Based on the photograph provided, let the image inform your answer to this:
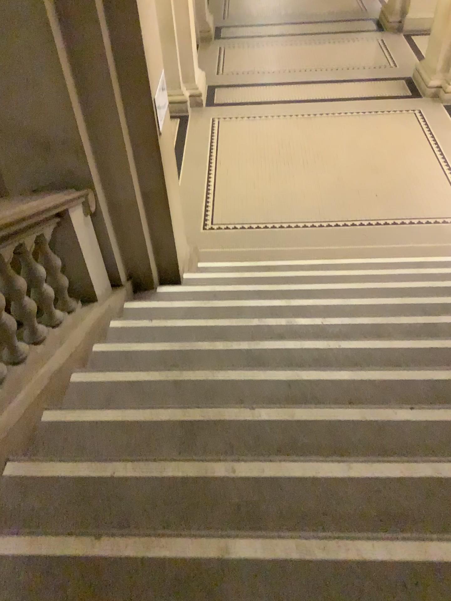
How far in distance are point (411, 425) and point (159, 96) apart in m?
2.51

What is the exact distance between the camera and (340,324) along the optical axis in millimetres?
3041

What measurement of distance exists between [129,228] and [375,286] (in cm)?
187

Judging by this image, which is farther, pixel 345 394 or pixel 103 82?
pixel 103 82

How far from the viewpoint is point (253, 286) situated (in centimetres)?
382

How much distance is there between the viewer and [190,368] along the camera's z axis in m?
2.55

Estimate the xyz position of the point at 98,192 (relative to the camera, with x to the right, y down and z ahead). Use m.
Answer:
(-0.77, -0.62, 3.03)

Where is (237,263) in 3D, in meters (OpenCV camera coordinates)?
(0.11, -0.28, 4.45)

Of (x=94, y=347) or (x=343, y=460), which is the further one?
(x=94, y=347)

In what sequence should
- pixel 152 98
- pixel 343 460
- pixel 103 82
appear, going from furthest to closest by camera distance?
1. pixel 152 98
2. pixel 103 82
3. pixel 343 460

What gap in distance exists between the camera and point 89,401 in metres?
2.22

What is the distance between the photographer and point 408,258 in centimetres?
446

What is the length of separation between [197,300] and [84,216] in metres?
1.02

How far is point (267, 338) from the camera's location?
2906mm

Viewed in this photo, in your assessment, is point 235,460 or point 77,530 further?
point 235,460

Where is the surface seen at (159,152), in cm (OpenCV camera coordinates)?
(-44, -95, 335)

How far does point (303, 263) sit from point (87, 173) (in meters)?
2.19

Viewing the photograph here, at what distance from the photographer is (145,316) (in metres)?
3.24

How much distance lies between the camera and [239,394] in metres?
2.28

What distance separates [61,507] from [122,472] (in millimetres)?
228

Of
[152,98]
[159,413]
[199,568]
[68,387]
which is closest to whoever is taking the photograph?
[199,568]

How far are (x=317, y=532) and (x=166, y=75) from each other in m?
2.89

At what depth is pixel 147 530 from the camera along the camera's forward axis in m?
1.57
